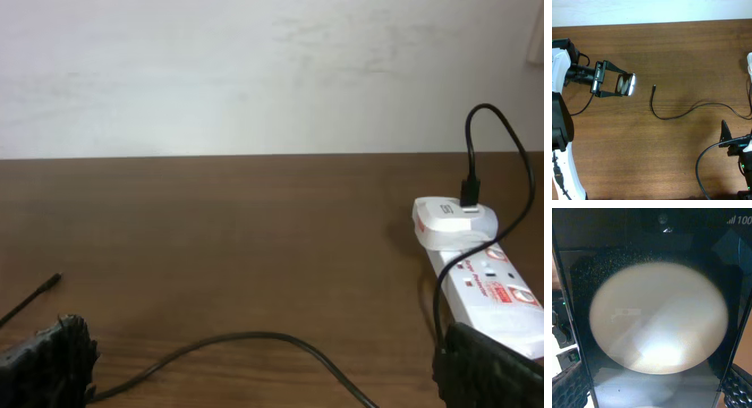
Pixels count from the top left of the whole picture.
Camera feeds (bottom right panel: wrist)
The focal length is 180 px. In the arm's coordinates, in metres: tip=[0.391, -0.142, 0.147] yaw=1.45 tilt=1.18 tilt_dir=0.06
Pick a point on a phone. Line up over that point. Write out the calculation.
Phone: at (659, 308)
Spot straight below the gripper: (657, 371)
Error right in the picture ≈ 0.013 m
Error up in the picture ≈ 0.025 m
Picture right, in the arm's axes = (cos(yaw), sin(yaw)) = (cos(1.45), sin(1.45)) = (0.121, 0.993)
Picture up, in the arm's axes = (-sin(yaw), cos(yaw)) = (-0.993, 0.121)
Move = error right * picture right + error up * picture up = 0.013 * (0.121, 0.993) + 0.025 * (-0.993, 0.121) = (-0.023, 0.016) m
Target = tip + move = (0.391, -0.142) + (-0.023, 0.016) = (0.368, -0.126) m
Distance to move = sqrt((-0.023)^2 + 0.016^2) = 0.028 m
Lined up already (within 0.02 m)? 0.028 >= 0.02, so no
